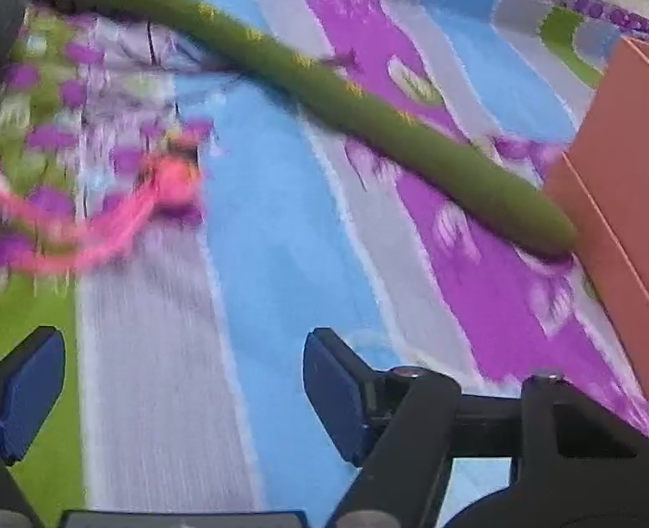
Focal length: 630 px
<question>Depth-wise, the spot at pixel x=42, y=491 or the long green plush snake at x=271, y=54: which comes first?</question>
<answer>spot at pixel x=42, y=491</answer>
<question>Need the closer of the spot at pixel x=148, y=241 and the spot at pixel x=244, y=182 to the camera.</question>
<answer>spot at pixel x=148, y=241</answer>
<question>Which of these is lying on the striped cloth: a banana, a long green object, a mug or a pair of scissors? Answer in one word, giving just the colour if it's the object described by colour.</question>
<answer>Green</answer>
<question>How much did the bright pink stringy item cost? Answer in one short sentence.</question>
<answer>I can't tell its price from the photo.</answer>
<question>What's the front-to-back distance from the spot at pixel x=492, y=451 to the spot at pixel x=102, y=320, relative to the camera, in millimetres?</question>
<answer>138</answer>
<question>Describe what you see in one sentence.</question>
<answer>A long green object with yellow markings lies across a colourful striped and floral cloth, with a blurry pink stringy item to the left, an orange-pink box-like object at the right edge, and my dark gripper at the bottom.</answer>
